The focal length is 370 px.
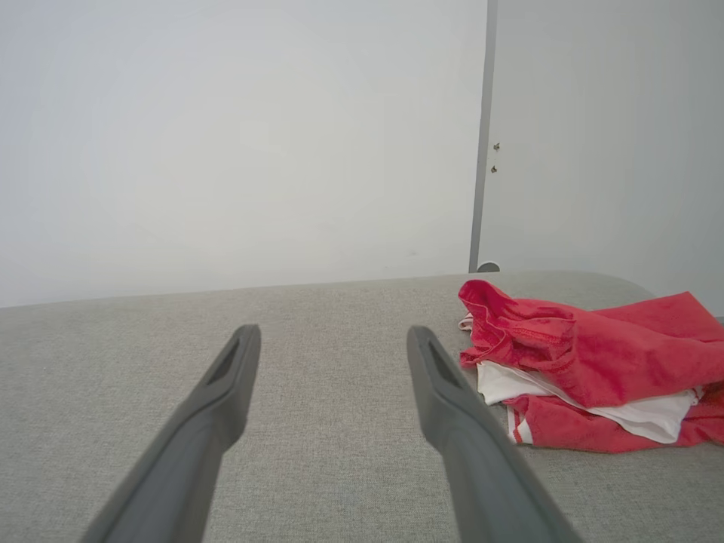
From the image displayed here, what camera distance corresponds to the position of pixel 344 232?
2.222 ft

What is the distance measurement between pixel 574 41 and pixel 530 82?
7.9cm

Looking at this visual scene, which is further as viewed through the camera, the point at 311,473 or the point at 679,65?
the point at 679,65

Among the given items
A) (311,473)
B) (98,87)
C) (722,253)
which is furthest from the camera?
(722,253)

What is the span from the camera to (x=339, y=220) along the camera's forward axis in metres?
0.67

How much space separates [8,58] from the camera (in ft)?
1.66

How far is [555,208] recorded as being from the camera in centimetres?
68.8

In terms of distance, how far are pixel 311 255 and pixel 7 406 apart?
18.79 inches

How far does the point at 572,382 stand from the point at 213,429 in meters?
0.26

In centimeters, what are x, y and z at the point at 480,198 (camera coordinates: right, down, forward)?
(20.5, -12.6, 66.3)

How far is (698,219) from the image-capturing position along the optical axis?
2.303 feet

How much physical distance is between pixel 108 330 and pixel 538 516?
48.9 cm

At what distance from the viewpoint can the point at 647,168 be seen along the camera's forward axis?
0.66 metres

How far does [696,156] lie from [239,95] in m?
0.77

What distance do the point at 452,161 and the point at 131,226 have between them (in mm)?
584

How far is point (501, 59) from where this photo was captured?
1.890 ft

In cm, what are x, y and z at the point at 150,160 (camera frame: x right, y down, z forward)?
(-36.1, -19.1, 60.1)

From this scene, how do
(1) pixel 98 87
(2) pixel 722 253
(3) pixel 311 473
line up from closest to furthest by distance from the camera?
(3) pixel 311 473 → (1) pixel 98 87 → (2) pixel 722 253

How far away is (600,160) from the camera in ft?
2.14

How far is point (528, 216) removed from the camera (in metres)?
0.69

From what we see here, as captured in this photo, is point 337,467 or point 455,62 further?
point 455,62

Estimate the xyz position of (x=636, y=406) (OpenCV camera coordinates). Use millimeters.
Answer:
(191, 95, 271)
